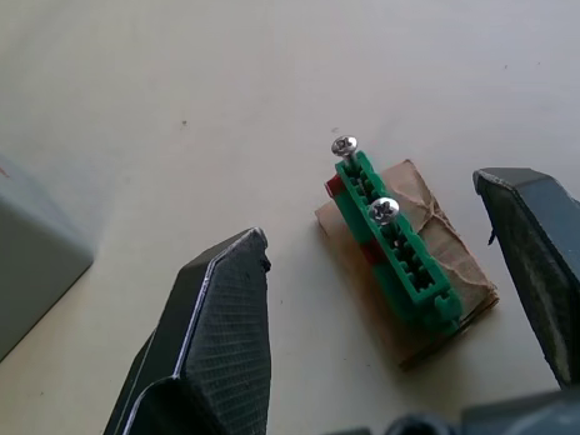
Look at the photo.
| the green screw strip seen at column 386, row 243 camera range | 10.8 cm. |
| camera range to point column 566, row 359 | 6.7 cm. |
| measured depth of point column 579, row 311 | 6.1 cm. |
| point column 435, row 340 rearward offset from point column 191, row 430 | 4.3 cm. |
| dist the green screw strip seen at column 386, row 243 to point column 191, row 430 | 5.7 cm. |
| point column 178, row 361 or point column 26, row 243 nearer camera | Point column 178, row 361. |
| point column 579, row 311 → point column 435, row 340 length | 5.4 cm. |
